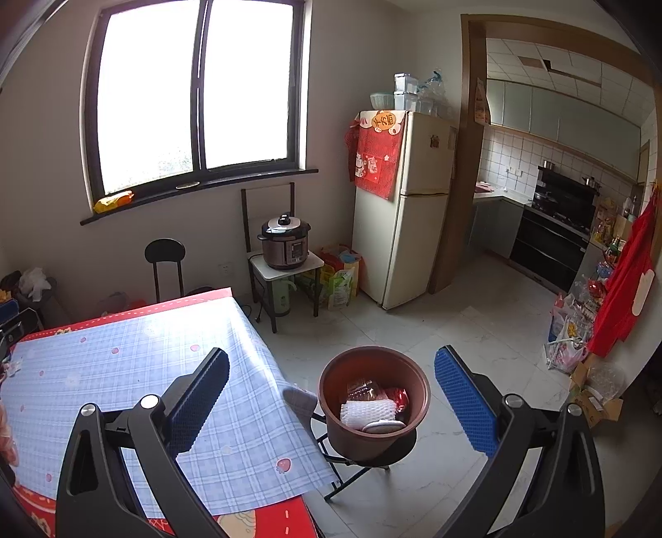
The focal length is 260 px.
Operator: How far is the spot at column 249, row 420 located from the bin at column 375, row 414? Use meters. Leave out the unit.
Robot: 0.264
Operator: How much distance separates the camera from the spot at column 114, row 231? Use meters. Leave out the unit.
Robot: 1.051
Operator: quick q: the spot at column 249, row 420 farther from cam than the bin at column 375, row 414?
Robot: No.
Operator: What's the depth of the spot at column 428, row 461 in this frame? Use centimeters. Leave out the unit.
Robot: 88.1
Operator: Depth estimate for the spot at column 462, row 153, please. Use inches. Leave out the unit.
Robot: 56.9
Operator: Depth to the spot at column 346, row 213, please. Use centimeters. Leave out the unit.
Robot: 196.8
